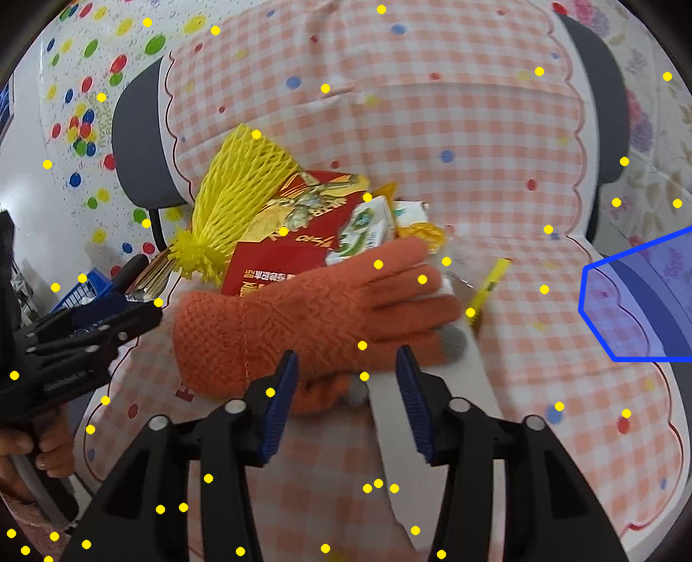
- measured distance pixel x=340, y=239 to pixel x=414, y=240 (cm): 5.6
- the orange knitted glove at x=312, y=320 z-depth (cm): 15.4
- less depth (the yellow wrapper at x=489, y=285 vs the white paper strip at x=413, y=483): white paper strip
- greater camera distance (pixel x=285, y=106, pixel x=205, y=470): pixel x=285, y=106
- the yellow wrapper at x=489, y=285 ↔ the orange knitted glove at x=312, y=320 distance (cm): 13.8
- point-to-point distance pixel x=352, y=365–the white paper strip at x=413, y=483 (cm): 7.6
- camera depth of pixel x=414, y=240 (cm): 16.6
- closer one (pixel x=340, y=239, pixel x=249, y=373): pixel x=249, y=373
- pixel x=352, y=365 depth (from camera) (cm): 14.5
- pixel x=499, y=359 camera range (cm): 16.4
